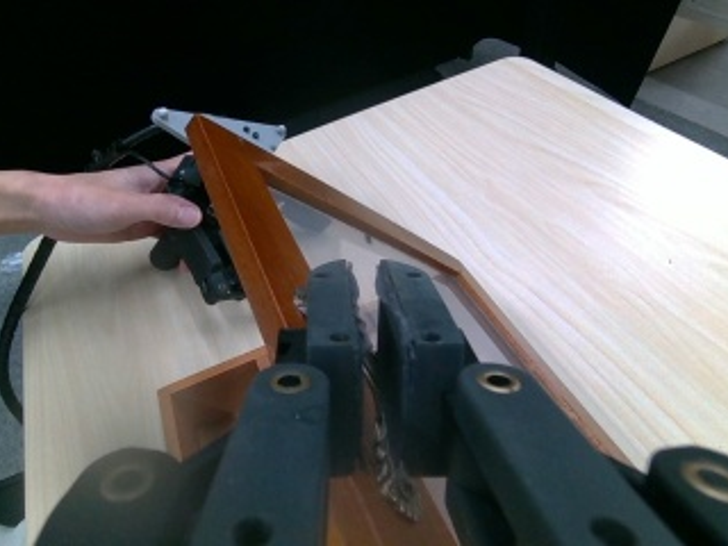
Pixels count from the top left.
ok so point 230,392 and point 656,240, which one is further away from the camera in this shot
point 656,240
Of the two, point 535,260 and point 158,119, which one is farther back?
point 535,260
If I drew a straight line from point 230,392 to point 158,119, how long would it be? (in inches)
6.6
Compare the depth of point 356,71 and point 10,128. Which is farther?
point 356,71
